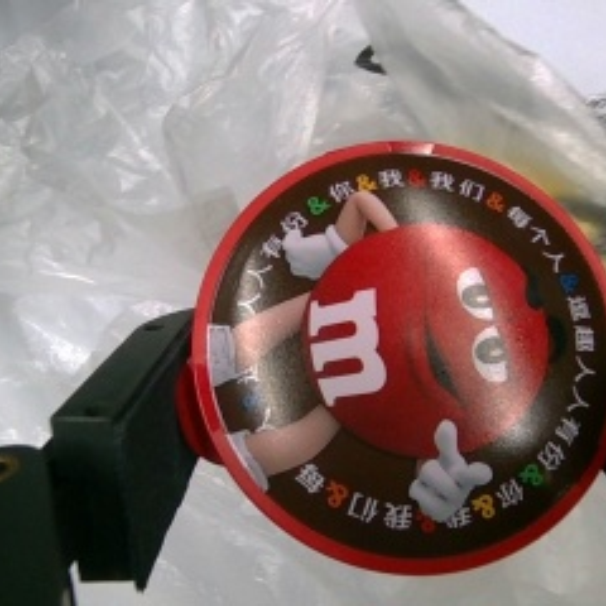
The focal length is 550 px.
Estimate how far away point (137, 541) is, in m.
0.07
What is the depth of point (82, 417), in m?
0.06
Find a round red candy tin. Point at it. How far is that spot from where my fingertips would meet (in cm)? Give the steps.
Where the fingertips would meet: pixel (388, 334), depth ~ 11.2 cm
Round red candy tin: pixel (405, 362), depth ~ 8.2 cm
Forward = object depth - fingertip depth = 8.2 - 11.2 = -3.0 cm
Right of the fingertips ~ 0.0 cm
Down from the fingertips ~ 0.2 cm
Distance = sqrt(forward**2 + right**2 + down**2) = sqrt((-3.0)**2 + 0.0**2 + 0.2**2) = 3.0 cm
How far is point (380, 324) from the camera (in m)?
0.08
